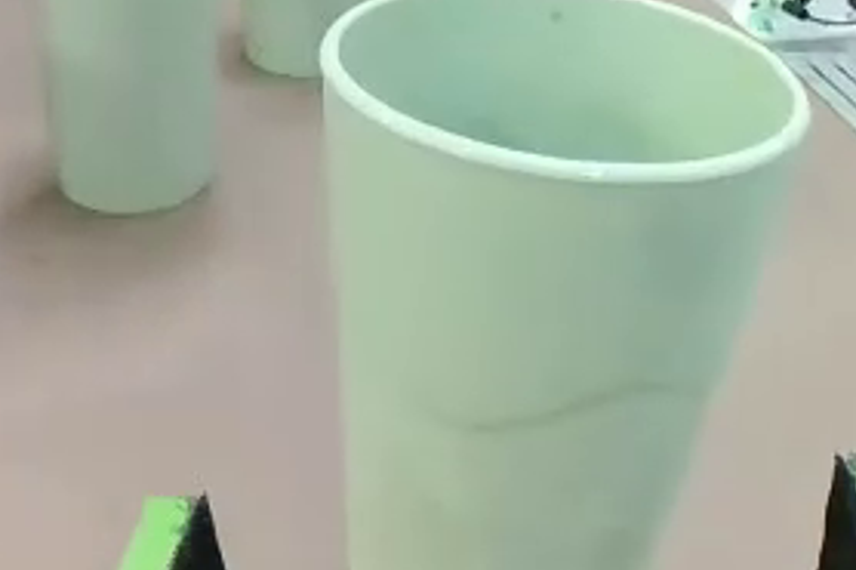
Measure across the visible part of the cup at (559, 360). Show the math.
True size ≈ 7.2 cm
Endpoints: (340, 360), (725, 360)
Apparent size = 725 − 340 = 385 px
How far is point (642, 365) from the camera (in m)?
0.18
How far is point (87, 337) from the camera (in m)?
0.37
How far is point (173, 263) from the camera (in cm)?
41.8
